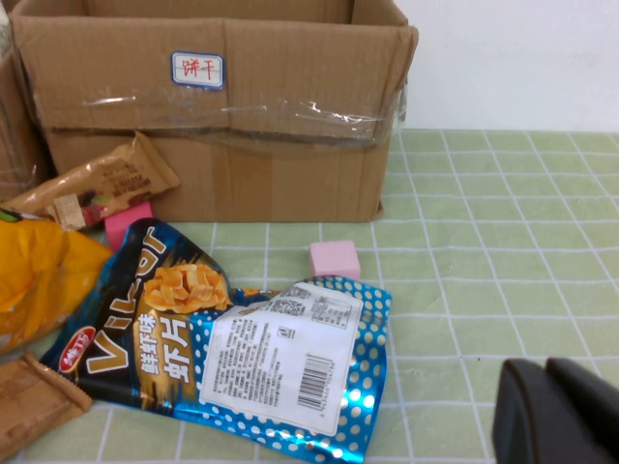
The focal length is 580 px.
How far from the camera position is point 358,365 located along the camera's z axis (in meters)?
0.382

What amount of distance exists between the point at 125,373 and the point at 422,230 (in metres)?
0.303

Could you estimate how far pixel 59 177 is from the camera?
47.6cm

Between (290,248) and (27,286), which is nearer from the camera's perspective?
(27,286)

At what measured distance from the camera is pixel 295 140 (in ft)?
1.654

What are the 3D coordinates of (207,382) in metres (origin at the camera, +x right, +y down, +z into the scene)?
(-0.066, 0.091, 0.389)

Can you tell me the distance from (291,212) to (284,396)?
22.8cm

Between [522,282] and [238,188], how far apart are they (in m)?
0.268

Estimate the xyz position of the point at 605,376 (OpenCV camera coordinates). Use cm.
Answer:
(22.4, 9.9, 44.4)

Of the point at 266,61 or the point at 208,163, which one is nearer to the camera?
the point at 266,61

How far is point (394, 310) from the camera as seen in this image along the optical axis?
0.485 metres

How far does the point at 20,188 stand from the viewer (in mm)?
504

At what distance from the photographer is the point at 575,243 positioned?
56.1cm

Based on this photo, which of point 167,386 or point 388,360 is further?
point 388,360

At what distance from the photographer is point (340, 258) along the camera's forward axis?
0.490 metres

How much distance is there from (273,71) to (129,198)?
0.552ft

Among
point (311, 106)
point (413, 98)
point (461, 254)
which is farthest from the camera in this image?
point (413, 98)

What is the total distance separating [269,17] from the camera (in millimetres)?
601

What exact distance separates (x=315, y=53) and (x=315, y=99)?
0.039 meters

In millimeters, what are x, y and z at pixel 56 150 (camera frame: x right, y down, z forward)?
(-210, -79, 495)

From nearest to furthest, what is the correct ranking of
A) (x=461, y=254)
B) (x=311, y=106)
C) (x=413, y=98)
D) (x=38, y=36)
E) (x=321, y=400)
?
(x=321, y=400) → (x=38, y=36) → (x=311, y=106) → (x=461, y=254) → (x=413, y=98)

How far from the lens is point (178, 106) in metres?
0.469
